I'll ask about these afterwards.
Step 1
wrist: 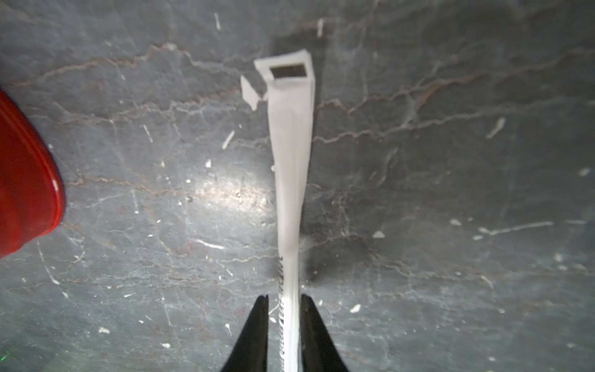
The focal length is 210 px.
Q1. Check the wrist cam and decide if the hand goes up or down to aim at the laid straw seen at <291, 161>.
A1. Up

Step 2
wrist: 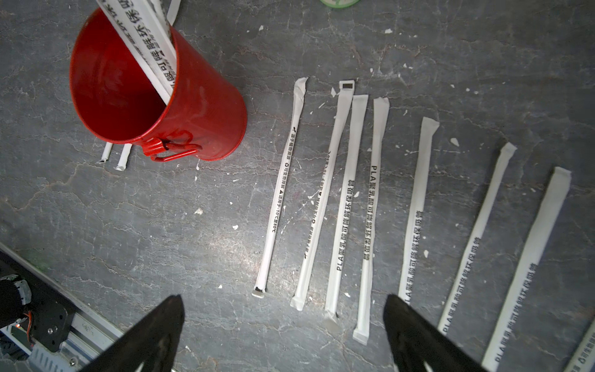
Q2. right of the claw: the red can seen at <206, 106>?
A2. No

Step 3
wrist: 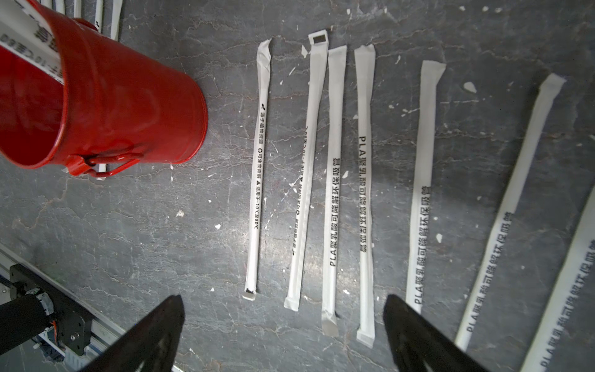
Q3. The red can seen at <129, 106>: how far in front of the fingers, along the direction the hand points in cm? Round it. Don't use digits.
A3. Nine centimetres

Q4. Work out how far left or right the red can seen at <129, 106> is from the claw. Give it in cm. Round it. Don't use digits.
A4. Left by eleven centimetres

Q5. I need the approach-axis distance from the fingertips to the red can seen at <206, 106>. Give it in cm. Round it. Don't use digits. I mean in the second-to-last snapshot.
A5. Twelve centimetres

